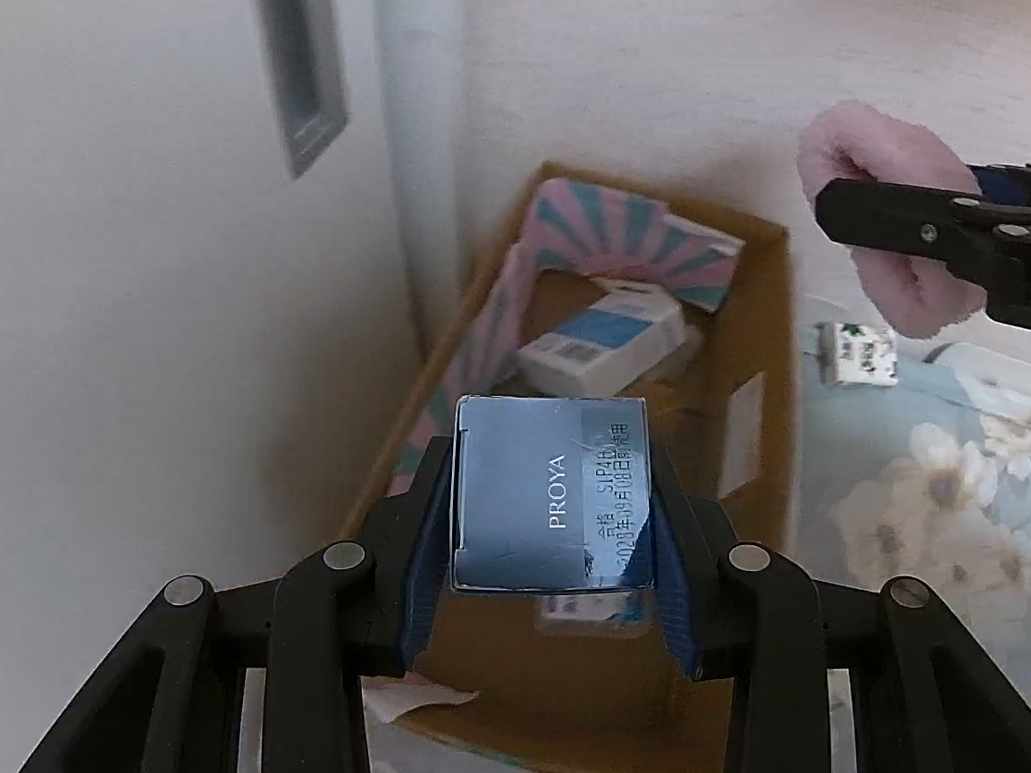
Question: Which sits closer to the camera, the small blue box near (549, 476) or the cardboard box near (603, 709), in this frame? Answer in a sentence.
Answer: When the small blue box near (549, 476) and the cardboard box near (603, 709) are compared by distance to the camera, the closer is the small blue box.

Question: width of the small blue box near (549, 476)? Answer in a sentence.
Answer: A grasp on the small blue box near (549, 476) requires a jaw opening of about 0.036 meters.

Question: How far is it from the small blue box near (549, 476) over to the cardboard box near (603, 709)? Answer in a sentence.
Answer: distance from the small blue box near (549, 476) to the cardboard box near (603, 709) is roughly 0.243 meters

